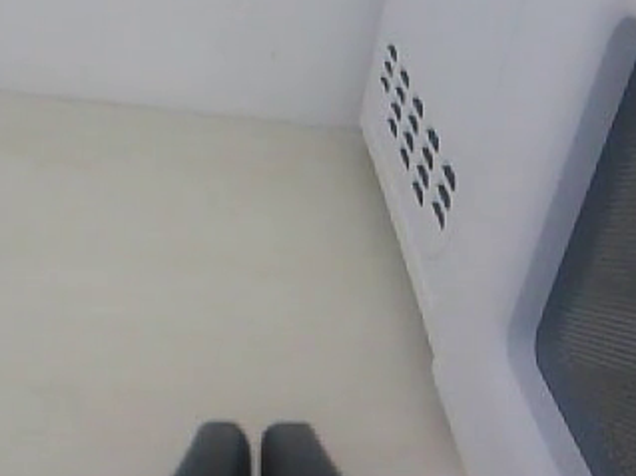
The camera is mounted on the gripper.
| 3D distance between pixel (40, 116) and pixel (150, 267) | 0.181 m |
| camera range to pixel (234, 403) | 0.414 m |
| measured distance pixel (34, 357) to pixel (461, 56) | 0.233 m |
| distance from pixel (144, 349) to pixel (234, 403) | 0.051 m |
| further back: pixel (461, 56) or pixel (40, 116) | Pixel (40, 116) |
| pixel (34, 357) depth value | 0.418 m |
| pixel (62, 218) vs pixel (144, 349) farther | Pixel (62, 218) |
| depth to pixel (150, 267) | 0.492 m |
